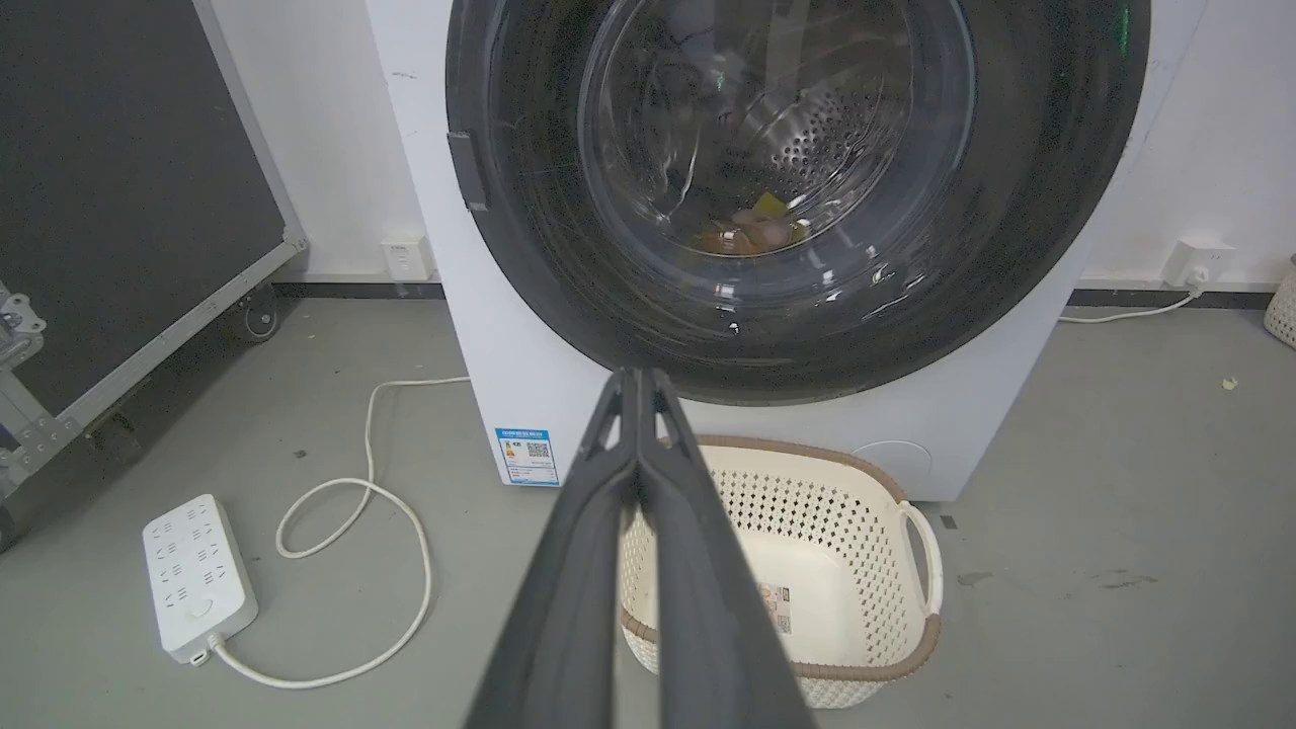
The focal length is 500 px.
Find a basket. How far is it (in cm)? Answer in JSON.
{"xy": [816, 507], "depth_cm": 60.7}
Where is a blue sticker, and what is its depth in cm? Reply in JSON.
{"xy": [523, 443], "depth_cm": 64.2}
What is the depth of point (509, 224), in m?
0.428
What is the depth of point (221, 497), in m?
0.746
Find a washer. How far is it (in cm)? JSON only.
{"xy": [785, 185], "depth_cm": 45.6}
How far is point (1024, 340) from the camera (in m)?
0.490
